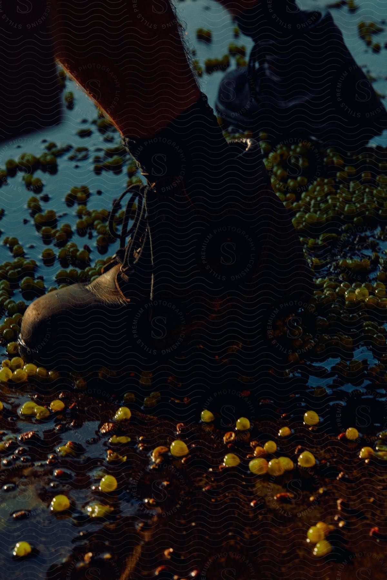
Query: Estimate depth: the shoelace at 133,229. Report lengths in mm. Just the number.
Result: 874
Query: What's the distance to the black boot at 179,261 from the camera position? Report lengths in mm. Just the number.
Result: 824
